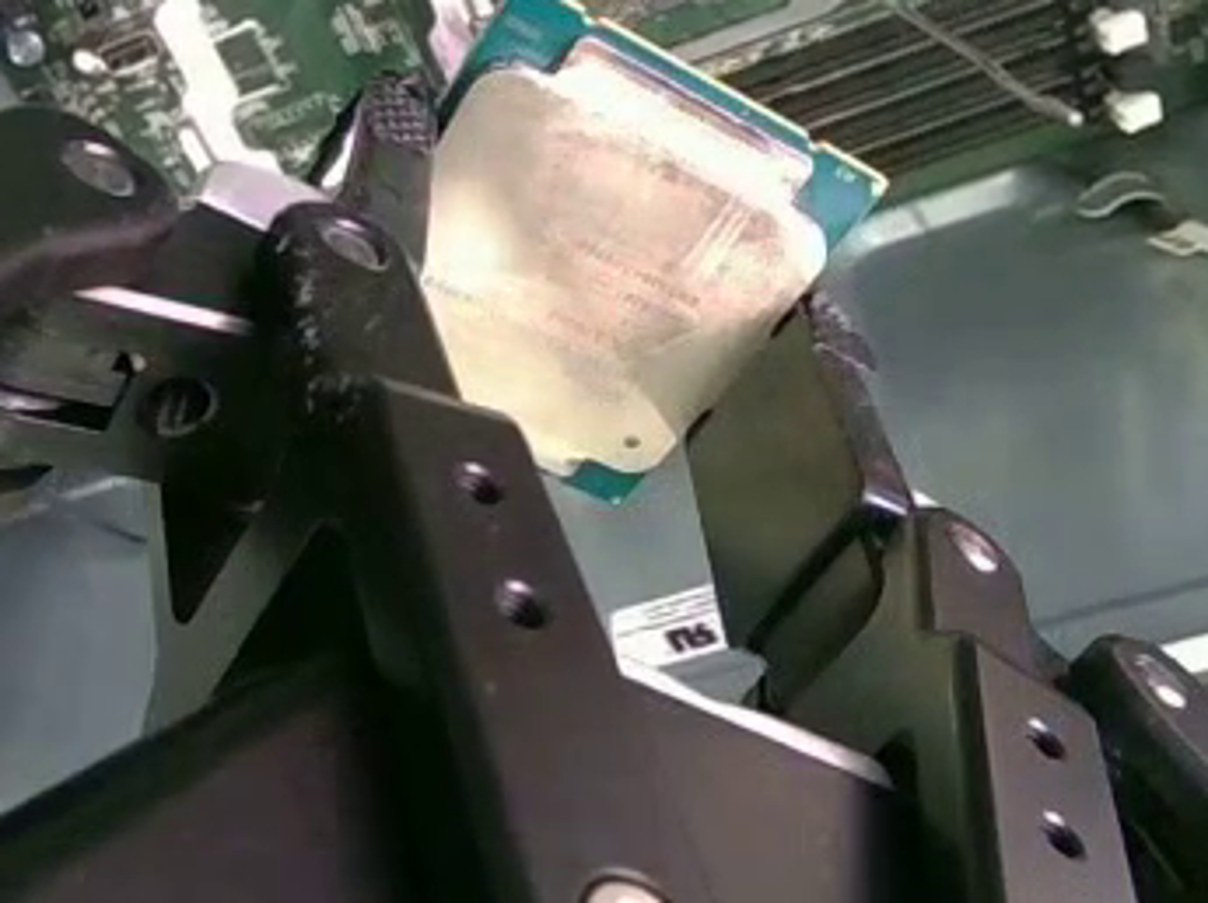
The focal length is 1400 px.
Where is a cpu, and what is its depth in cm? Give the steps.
Pixel: (614, 232)
Endpoints: (432, 158), (752, 345)
Apparent size = √((752 - 432)² + (345 - 158)²) = 371 px
Actual size ≈ 3.9 cm
Depth = focal length · actual size / apparent size = 1400 · 3.9 / 371 = 14.7 cm
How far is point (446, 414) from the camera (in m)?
0.090
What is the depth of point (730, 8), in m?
0.298
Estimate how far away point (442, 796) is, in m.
0.067
